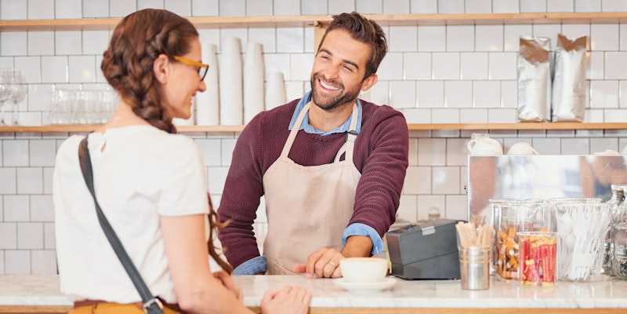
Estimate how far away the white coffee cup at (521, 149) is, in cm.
271.1
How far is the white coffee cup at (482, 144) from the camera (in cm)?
268.2
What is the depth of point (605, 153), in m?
2.545
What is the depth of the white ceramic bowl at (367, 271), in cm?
177.1
